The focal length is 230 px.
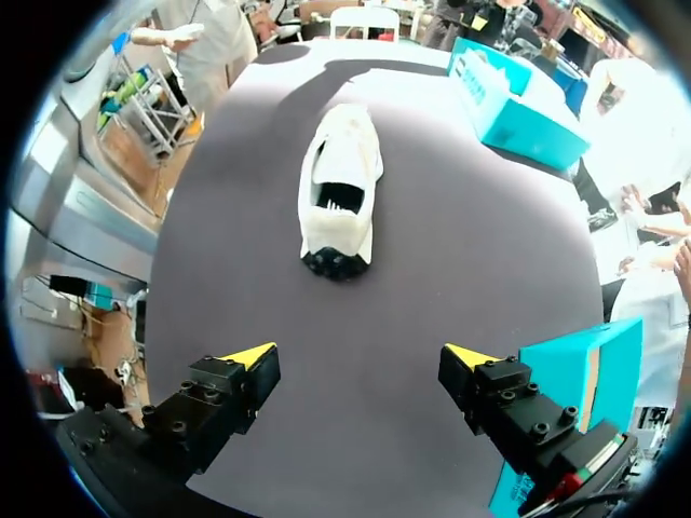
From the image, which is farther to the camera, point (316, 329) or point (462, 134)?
point (462, 134)

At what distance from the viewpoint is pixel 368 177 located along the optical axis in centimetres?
25.3

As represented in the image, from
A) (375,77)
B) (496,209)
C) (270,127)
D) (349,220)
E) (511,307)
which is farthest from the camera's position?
(375,77)

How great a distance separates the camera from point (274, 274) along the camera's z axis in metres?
0.300

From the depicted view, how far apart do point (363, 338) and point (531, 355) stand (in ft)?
0.840

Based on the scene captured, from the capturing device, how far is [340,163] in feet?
0.818

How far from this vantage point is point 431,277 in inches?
12.07

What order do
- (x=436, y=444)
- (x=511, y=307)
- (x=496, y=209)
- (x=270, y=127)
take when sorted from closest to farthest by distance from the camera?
(x=436, y=444), (x=511, y=307), (x=496, y=209), (x=270, y=127)

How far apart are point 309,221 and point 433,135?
33.8cm

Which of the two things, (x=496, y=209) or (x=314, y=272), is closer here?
(x=314, y=272)

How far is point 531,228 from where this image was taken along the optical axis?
0.338m

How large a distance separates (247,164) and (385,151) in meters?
0.252

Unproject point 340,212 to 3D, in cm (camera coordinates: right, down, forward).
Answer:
(-1.8, -4.9, 20.5)

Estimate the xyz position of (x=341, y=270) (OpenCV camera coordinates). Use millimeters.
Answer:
(-23, 6, 280)

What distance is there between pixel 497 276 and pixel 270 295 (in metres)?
0.338

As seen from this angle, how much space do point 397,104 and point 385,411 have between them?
0.574 m

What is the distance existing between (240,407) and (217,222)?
13.36 inches

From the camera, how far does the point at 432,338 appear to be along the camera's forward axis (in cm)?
28.4

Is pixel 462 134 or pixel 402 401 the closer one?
pixel 402 401

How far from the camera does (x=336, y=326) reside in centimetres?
28.5

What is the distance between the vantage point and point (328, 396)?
0.259m

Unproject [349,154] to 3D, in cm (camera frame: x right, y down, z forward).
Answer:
(-1.4, -13.3, 25.1)

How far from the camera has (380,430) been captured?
24.6cm
